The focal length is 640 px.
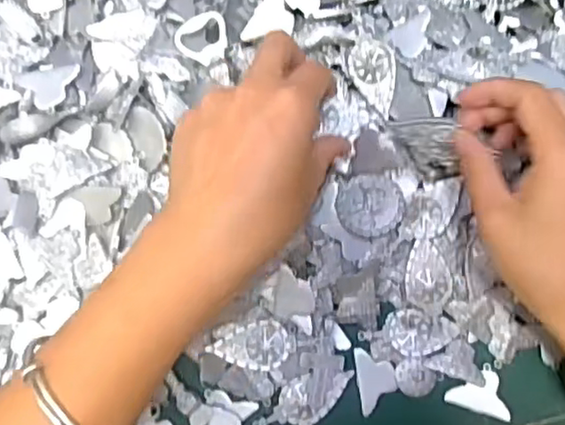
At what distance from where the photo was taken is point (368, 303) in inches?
14.09

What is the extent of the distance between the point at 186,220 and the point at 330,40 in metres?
0.141

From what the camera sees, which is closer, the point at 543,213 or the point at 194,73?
the point at 543,213

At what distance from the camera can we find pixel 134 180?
1.207 feet

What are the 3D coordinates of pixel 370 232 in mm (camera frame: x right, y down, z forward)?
(49, 11, 349)

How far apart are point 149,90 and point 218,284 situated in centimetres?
14.6

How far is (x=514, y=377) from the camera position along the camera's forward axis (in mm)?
353

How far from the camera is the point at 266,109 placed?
290 mm

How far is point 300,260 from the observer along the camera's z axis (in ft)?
1.202

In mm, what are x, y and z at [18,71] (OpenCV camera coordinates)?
(-144, -78, 376)

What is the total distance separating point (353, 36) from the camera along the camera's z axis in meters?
0.353

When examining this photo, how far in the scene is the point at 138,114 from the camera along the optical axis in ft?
1.204

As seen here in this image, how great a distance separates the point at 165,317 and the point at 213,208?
50 mm

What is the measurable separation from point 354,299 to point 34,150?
19.7 cm

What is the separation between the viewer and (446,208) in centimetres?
35.0

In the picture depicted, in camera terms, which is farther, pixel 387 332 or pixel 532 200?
pixel 387 332

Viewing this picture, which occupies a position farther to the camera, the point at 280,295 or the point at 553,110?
the point at 280,295

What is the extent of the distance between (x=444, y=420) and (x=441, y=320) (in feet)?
0.184

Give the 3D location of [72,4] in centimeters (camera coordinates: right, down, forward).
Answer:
(-11.8, -11.9, 38.2)

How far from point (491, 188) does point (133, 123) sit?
0.199 metres

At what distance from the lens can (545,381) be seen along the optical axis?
353 mm
